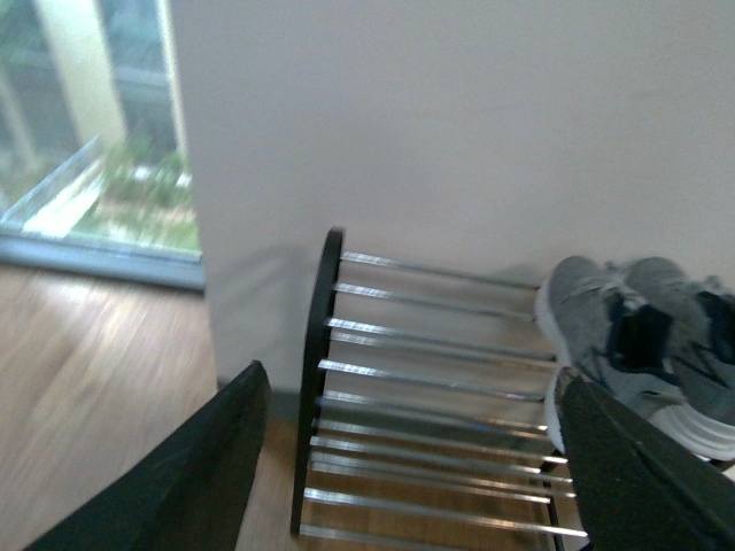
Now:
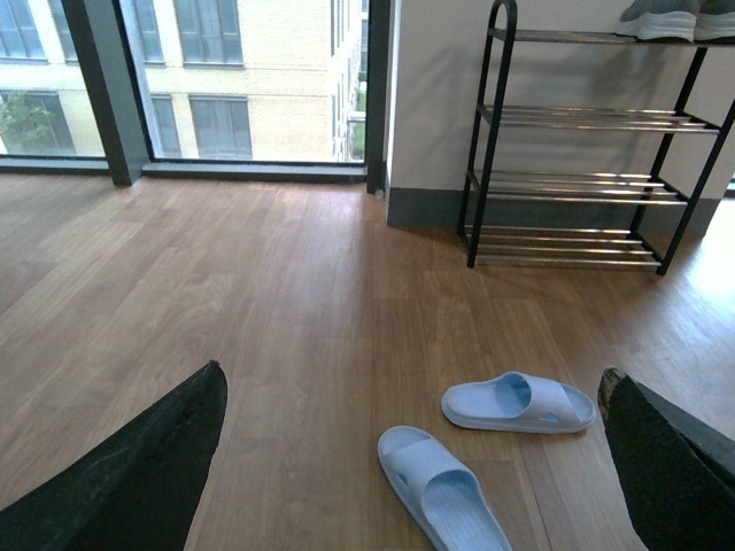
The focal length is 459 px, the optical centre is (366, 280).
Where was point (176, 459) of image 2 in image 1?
on the gripper
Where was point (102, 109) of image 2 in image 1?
out of view
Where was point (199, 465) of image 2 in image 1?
on the gripper
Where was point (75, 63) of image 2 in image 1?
out of view
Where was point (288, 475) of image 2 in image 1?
hidden
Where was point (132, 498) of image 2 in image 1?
on the gripper
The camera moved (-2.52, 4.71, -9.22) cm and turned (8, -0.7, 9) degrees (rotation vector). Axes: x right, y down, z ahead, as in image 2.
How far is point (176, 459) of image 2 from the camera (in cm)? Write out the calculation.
In image 1: it moves with the camera, so can't triangulate
Estimated depth ≈ 7.8 cm
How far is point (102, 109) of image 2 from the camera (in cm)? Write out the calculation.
In image 1: out of view, so can't triangulate
Estimated depth ≈ 153.8 cm
